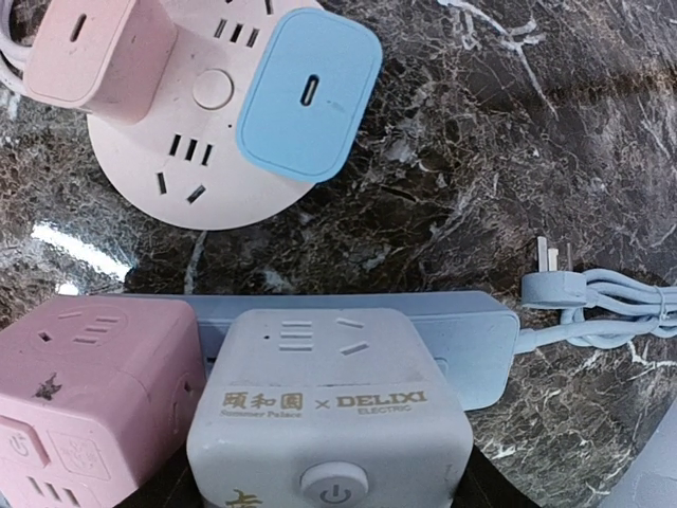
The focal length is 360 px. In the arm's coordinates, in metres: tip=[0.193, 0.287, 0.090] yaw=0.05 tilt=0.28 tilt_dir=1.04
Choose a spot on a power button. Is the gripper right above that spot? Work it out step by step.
Power button: pixel (332, 484)
Spot straight below the gripper: (304, 331)
Offset right in the image ≈ -0.004 m
Offset up in the image ≈ 0.017 m, after correcting for the viewing angle (in raw pixels, the point is below the landing spot)
Image right, in the arm's axes = (cos(yaw), sin(yaw)) = (cos(0.05), sin(0.05)) = (0.999, 0.050)
Image up, in the arm's axes = (-sin(yaw), cos(yaw)) = (-0.050, 0.999)
Move = offset right × image right + offset up × image up = -0.004 × (0.999, 0.050) + 0.017 × (-0.050, 0.999) = (-0.005, 0.017) m
New position = tip + move = (0.193, 0.287) + (-0.005, 0.017) = (0.188, 0.304) m
Length of the move = √((-0.005)² + 0.017²) = 0.018 m
Lined up (within 0.02 m)? 0.018 < 0.02, so yes
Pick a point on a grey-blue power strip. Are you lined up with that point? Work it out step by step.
Grey-blue power strip: pixel (469, 332)
Spot straight below the gripper: (304, 331)
Offset right in the image ≈ 0.057 m
Offset up in the image ≈ 0.015 m
Image right, in the arm's axes = (cos(yaw), sin(yaw)) = (cos(0.05), sin(0.05)) = (0.999, 0.050)
Image up, in the arm's axes = (-sin(yaw), cos(yaw)) = (-0.050, 0.999)
Move = offset right × image right + offset up × image up = 0.057 × (0.999, 0.050) + 0.015 × (-0.050, 0.999) = (0.056, 0.018) m
New position = tip + move = (0.193, 0.287) + (0.056, 0.018) = (0.249, 0.305) m
Length of the move = √(0.056² + 0.018²) = 0.059 m
Lined up (within 0.02 m)? 0.059 ≥ 0.02, so no
